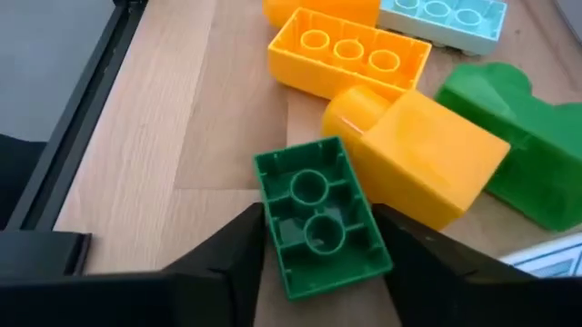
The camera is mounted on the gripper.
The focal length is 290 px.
Using column numbers that increase to the right, is the column of the green block near (x=332, y=252) the smaller number compared with the light-blue block near (x=459, y=24)?
A: no
B: yes

B: yes

If the orange block near (x=427, y=157) is going to bump into the green block near (x=332, y=252) by moving sideways, it has to move which way in the picture, left or right?
A: left
B: right

A: left

Which side of the image centre has room free of the light-blue block near (x=459, y=24), right or left?
A: right
B: left

B: left

If the image is revealed gradually from the bottom up, which of the orange block near (x=427, y=157) or the green block near (x=332, y=252) appears first?
A: the green block
B: the orange block

A: the green block

When handing tools across in bottom-to-top image order, which of the green block near (x=332, y=252) or the orange block near (x=427, y=157) passes over last?
A: the orange block
B: the green block

A: the orange block

